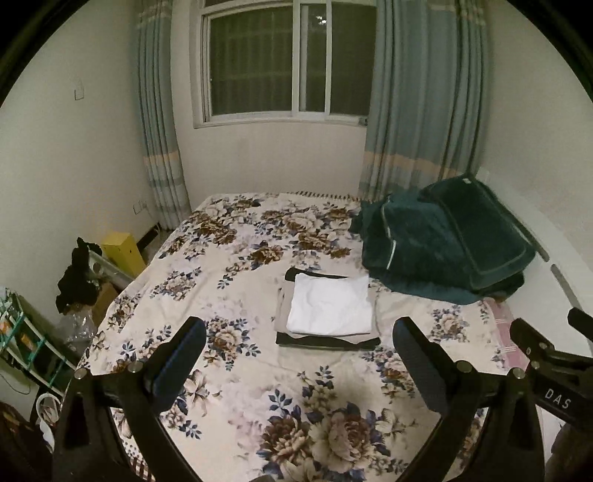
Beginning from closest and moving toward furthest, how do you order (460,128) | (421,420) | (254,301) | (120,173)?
1. (421,420)
2. (254,301)
3. (460,128)
4. (120,173)

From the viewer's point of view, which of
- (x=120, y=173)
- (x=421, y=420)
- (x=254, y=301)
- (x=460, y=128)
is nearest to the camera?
(x=421, y=420)

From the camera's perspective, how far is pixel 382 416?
1.512 ft

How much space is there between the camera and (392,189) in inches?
56.34

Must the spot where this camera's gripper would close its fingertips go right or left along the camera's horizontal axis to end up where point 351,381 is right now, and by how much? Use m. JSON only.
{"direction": "right", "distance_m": 0.153}

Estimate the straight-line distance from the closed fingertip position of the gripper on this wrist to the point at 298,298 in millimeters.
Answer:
479

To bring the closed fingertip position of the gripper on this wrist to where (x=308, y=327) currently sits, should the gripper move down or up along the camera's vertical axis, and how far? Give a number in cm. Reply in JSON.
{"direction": "down", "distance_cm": 15.5}

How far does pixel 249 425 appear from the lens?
1.471 ft

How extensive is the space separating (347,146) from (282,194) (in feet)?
1.765

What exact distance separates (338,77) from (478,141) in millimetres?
1036

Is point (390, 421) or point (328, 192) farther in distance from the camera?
point (328, 192)

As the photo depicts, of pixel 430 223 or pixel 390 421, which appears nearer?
pixel 390 421

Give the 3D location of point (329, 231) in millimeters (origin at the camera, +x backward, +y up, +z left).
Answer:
(-1089, 99, -158)

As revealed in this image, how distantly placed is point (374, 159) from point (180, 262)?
4.055ft

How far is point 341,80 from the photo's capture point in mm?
1199

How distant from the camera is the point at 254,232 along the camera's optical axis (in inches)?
42.35

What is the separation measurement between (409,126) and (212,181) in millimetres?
1497

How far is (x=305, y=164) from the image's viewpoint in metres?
1.478

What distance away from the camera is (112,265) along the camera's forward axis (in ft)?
3.756

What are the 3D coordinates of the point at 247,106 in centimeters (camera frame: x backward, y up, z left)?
(-141.8, 107.6, 36.7)

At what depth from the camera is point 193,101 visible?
1326 mm

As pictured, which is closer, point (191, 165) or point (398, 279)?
point (398, 279)

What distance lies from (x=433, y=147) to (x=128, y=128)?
7.484 ft

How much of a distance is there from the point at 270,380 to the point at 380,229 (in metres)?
0.696

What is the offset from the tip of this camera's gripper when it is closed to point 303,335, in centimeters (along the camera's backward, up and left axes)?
(-43.3, -18.1, -1.8)

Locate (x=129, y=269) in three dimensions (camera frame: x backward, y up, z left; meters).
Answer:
(-1.347, -0.132, 1.231)

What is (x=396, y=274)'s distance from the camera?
808 mm
